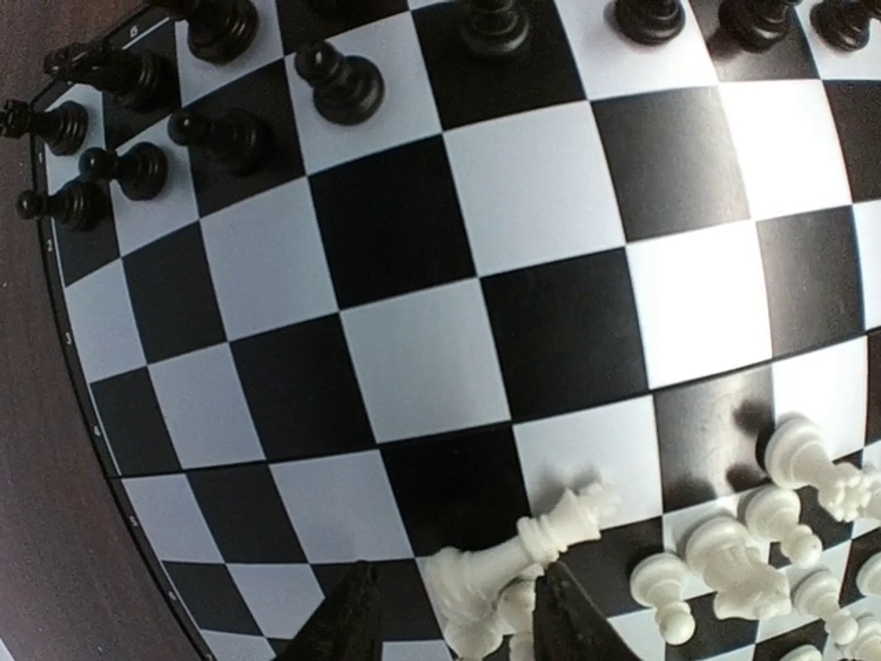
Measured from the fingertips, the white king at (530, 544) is 1.9 cm away.
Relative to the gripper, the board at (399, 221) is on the left.
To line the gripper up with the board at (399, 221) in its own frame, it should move 1.3 cm to the left and 7.1 cm up.
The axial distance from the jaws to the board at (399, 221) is 3.4 cm.
